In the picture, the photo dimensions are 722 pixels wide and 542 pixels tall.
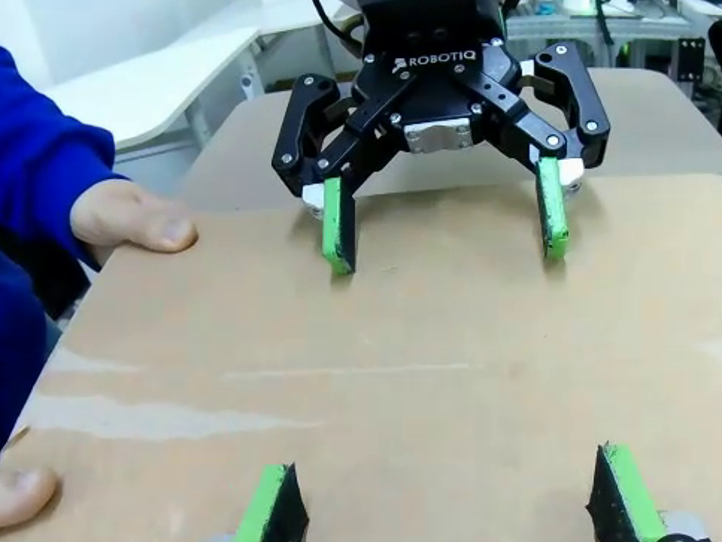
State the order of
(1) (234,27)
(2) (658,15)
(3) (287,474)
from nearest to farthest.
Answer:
(3) (287,474), (2) (658,15), (1) (234,27)

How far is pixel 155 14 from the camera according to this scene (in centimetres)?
200.1

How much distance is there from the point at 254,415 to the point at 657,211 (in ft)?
0.621

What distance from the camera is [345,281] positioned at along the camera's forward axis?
0.215 meters

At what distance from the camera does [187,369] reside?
0.196 m

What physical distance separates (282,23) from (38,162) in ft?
5.021

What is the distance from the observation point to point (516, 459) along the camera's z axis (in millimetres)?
143

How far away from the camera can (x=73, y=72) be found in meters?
1.575

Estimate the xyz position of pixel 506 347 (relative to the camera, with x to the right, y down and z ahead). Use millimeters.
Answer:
(49, 25, 175)

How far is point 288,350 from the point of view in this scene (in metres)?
0.194

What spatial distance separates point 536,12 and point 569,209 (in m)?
1.390

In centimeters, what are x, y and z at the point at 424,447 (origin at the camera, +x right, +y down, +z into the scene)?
(1.8, 5.2, 15.3)

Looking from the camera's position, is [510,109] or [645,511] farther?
[510,109]

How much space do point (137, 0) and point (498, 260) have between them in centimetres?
220.5

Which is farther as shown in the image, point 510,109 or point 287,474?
point 510,109

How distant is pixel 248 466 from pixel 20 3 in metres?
1.764

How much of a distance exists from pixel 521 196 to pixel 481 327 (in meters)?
0.084

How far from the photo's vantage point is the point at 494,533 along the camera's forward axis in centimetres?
12.6

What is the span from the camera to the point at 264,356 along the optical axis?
194 mm

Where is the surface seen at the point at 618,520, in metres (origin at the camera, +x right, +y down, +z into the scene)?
(0.057, 0.055, 0.101)

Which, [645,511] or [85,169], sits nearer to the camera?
[645,511]

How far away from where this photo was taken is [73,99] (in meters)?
1.114

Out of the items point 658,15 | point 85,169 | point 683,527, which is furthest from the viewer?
point 658,15
